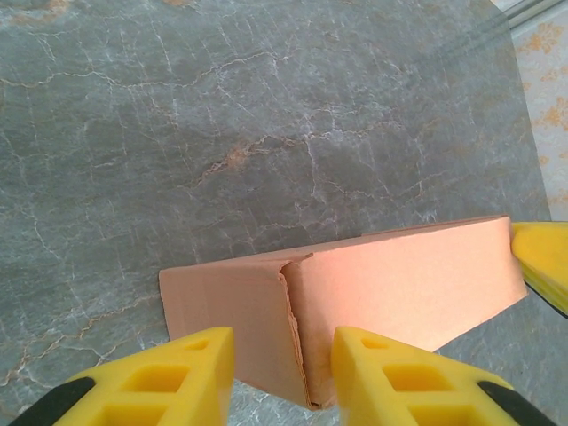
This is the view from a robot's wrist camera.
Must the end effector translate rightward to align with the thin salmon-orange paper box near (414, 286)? yep
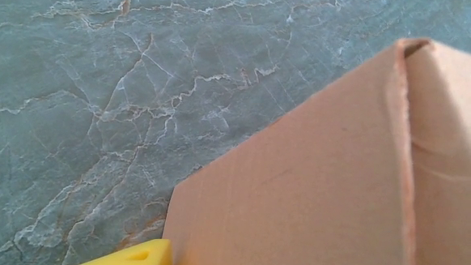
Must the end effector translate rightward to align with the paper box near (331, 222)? yep
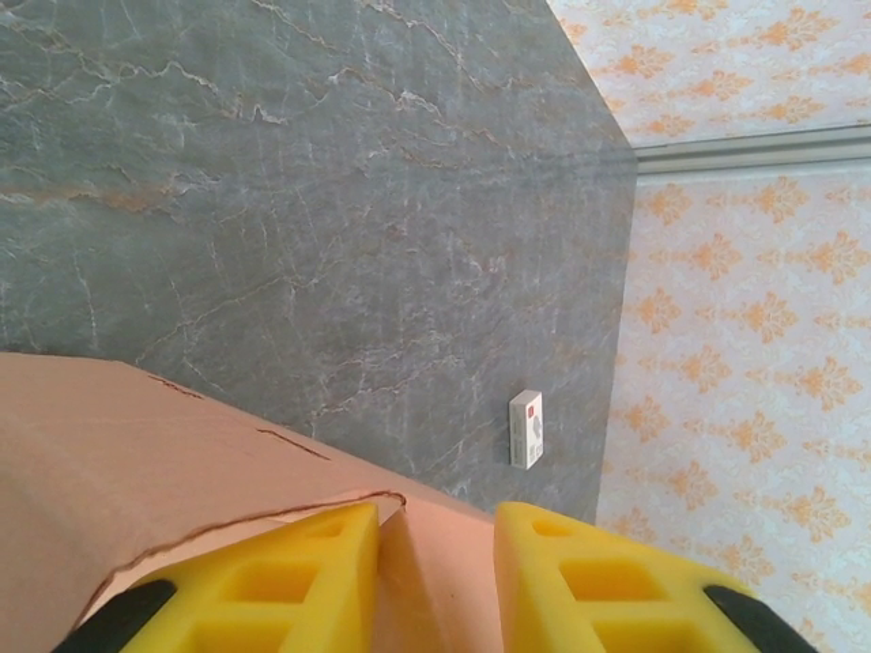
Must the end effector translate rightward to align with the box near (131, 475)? nope
